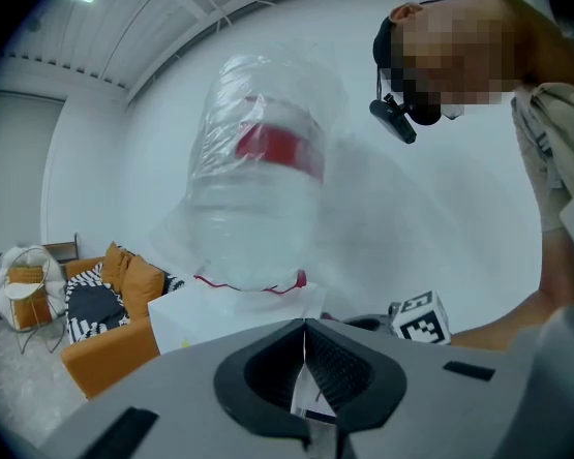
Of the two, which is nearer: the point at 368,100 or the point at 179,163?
the point at 368,100

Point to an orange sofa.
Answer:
(111, 306)

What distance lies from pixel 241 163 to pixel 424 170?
50.3cm

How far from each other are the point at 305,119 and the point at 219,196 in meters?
0.175

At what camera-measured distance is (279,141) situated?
201 millimetres

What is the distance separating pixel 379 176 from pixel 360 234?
18.7 cm

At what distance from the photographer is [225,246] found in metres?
0.206

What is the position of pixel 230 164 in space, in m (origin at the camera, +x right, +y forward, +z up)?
(-0.072, 0.187, 0.082)

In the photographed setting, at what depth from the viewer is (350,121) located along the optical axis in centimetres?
43.5

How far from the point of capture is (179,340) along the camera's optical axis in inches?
7.19

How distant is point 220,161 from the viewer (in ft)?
0.624

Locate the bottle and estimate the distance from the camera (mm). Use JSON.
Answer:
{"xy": [260, 182], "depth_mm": 195}

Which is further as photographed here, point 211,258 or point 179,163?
point 179,163

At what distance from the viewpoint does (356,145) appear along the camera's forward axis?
17.01 inches

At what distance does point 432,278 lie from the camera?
1.148 ft

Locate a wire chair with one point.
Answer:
(28, 292)

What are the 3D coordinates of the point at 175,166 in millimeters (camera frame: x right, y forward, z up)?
(-664, 804, 375)

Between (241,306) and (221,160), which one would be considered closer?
(221,160)

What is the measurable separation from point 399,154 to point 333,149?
20.8 centimetres

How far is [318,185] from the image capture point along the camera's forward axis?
0.258 m
